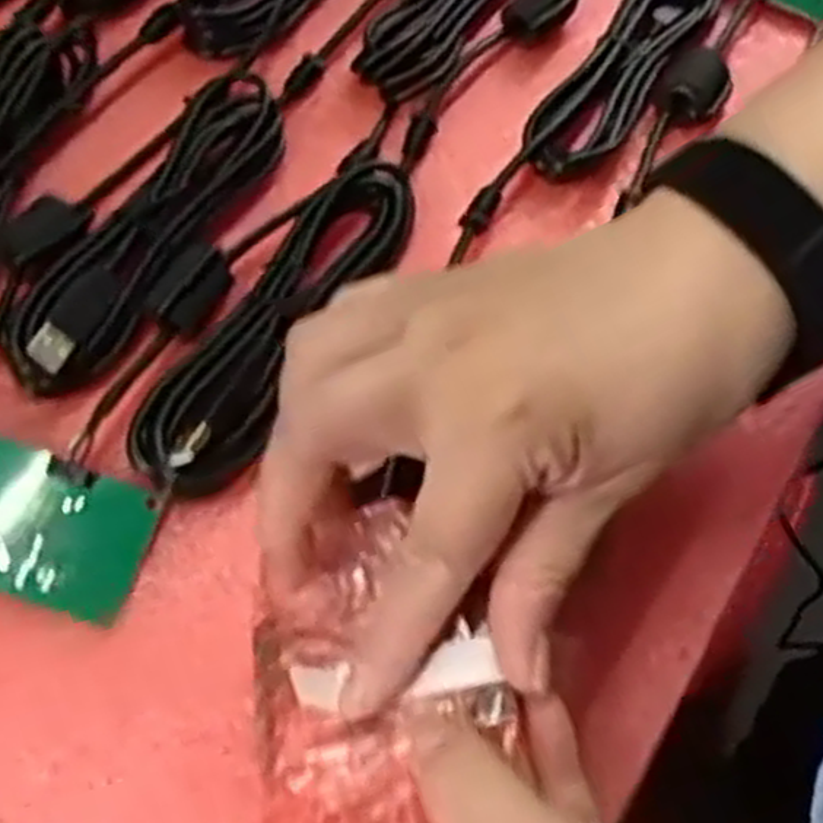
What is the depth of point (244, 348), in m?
0.381
